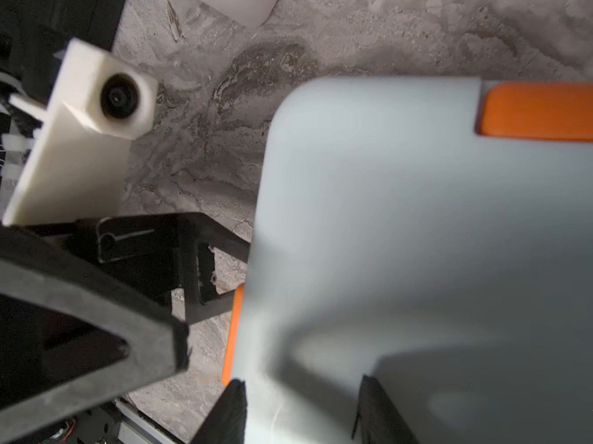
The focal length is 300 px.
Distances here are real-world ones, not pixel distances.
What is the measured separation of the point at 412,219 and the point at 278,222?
4.6 cm

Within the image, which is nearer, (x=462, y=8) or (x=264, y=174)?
(x=264, y=174)

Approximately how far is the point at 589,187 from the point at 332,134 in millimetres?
72

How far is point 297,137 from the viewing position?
0.106 m

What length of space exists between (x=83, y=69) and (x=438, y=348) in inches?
6.14

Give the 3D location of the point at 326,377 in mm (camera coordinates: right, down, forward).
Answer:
(10, 49, 98)

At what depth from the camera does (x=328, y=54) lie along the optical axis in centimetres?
26.2

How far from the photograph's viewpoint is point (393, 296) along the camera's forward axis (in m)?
0.091

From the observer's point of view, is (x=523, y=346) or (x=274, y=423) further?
(x=274, y=423)

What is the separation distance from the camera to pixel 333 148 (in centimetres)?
10.1

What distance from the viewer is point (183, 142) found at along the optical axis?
31.6 cm

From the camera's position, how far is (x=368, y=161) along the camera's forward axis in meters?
0.096

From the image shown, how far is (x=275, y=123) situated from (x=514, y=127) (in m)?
0.076

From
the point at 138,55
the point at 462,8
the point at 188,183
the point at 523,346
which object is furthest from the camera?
the point at 138,55

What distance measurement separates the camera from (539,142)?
0.078 m

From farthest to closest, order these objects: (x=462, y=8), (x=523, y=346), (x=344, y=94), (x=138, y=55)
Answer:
1. (x=138, y=55)
2. (x=462, y=8)
3. (x=344, y=94)
4. (x=523, y=346)

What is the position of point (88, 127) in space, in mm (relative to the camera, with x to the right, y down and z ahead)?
(-87, -37, 128)

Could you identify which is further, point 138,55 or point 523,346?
point 138,55

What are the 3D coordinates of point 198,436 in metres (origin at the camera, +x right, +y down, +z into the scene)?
(-0.023, 0.048, 0.070)

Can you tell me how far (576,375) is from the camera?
2.79 inches

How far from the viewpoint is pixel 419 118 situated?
0.090m

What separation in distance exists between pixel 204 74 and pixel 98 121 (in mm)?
214
